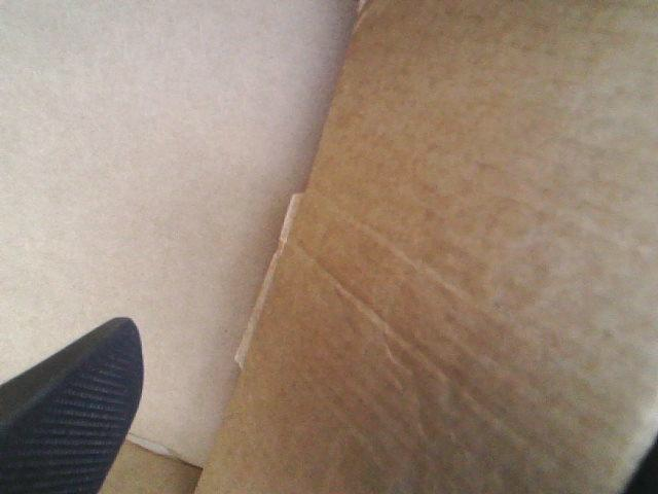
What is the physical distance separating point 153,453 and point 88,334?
114mm

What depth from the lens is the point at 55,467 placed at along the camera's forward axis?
8.7 cm

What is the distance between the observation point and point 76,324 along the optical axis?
188 millimetres

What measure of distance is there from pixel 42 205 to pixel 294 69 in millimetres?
99

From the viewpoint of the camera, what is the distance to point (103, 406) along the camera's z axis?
0.10 meters

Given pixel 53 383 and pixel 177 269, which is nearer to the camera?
pixel 53 383

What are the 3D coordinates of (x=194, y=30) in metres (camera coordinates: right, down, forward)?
(-0.043, -0.062, 0.165)

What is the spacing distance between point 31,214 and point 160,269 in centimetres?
4.8

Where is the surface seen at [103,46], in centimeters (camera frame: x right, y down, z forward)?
(-7.3, -5.7, 16.7)

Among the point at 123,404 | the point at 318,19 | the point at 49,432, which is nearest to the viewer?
the point at 49,432

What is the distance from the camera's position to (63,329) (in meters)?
0.19

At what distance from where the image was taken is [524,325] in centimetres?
8.4

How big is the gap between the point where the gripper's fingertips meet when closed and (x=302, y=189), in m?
0.07

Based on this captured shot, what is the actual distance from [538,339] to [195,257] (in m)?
0.13

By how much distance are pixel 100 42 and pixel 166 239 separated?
6.8 cm

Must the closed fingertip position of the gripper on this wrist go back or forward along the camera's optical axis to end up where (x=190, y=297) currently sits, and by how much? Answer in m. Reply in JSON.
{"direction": "forward", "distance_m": 0.063}

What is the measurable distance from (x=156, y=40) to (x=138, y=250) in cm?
7.2

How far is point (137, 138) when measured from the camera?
0.568 feet

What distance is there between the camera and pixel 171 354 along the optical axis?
19.0cm

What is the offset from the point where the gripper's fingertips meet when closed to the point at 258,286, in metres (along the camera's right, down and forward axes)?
(-0.026, -0.009, 0.061)

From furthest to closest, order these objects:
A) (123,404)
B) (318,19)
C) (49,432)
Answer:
(318,19) > (123,404) > (49,432)

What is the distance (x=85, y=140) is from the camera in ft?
0.57

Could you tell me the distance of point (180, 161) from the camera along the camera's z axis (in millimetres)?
174

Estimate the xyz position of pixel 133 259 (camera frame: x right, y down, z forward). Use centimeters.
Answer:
(-6.9, 1.3, 18.2)

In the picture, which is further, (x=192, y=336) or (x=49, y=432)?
(x=192, y=336)

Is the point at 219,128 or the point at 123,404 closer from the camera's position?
the point at 123,404

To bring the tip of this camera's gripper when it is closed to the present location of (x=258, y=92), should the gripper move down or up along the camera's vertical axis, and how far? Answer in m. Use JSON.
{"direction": "up", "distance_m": 0.076}
